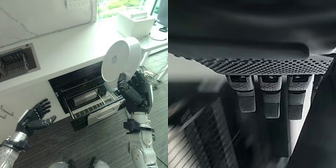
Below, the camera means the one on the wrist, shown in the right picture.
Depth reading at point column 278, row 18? 5.3 centimeters
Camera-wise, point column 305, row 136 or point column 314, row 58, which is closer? Point column 305, row 136
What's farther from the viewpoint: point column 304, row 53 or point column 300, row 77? Point column 300, row 77
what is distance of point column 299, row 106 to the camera 17.8 centimeters
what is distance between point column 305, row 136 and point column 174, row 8 4.9 centimeters
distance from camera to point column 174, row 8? 5.6 centimeters
